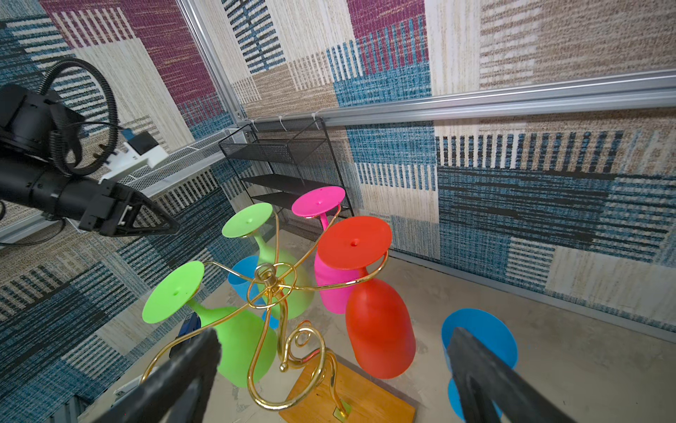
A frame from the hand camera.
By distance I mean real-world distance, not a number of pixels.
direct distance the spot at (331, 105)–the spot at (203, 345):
56.4 cm
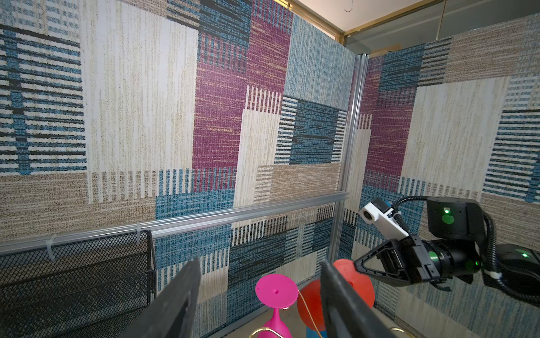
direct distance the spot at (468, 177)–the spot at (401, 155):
18.3 cm
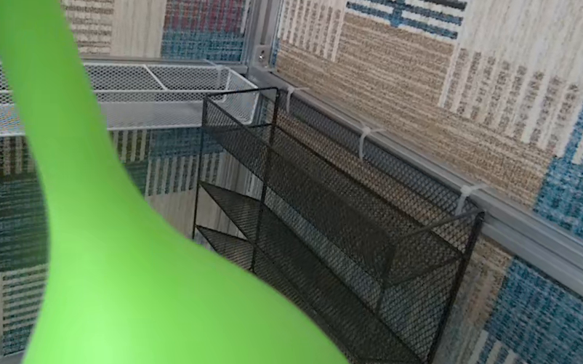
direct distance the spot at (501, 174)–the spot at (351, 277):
23.5 cm
